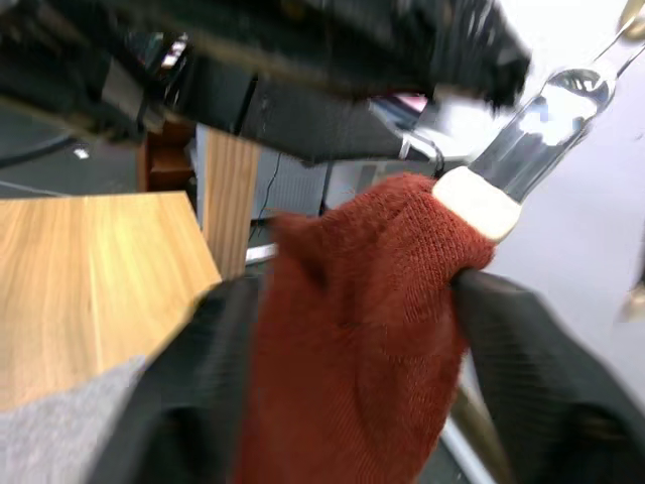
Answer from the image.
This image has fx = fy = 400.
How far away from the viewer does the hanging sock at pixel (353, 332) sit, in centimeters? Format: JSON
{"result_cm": 10.6}
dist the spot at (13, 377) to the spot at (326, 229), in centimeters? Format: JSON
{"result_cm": 24.5}
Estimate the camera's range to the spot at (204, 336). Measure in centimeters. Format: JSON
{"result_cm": 7.0}
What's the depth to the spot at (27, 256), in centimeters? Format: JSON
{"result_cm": 32.5}
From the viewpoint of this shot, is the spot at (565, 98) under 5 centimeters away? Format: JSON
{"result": false}
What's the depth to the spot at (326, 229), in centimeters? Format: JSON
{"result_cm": 11.0}
